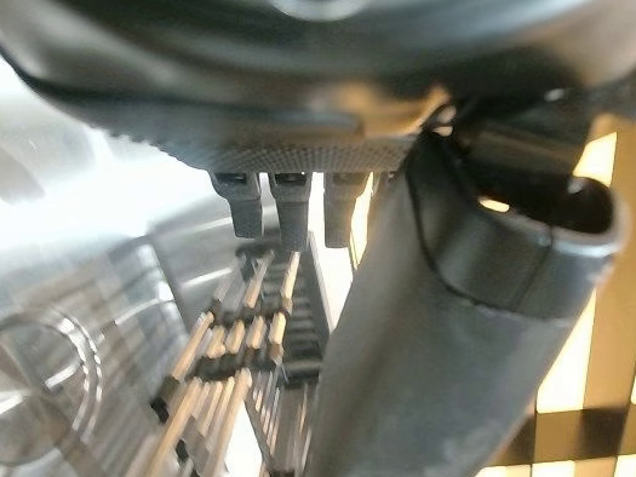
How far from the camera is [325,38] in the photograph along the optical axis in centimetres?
4.6

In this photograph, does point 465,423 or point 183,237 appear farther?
point 183,237

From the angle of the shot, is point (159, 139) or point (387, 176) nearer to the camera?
point (159, 139)

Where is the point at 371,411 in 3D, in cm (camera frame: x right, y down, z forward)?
(0.9, 2.9, 5.8)

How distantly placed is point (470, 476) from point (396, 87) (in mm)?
64

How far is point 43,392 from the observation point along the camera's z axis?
0.966 ft

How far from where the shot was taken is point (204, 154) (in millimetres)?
78

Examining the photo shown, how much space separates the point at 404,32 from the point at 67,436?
38.5cm

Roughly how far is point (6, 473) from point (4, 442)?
0.072 feet

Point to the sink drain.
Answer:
(21,388)

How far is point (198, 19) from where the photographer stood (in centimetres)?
4.5

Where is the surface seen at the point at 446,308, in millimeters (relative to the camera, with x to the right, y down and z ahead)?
(17, 10, 49)

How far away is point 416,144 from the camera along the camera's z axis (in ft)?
0.19

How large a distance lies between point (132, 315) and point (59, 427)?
12.7 centimetres

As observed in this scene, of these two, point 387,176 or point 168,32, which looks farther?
point 387,176

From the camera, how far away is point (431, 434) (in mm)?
57

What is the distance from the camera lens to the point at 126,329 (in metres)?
0.39

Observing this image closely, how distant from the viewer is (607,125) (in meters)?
0.05
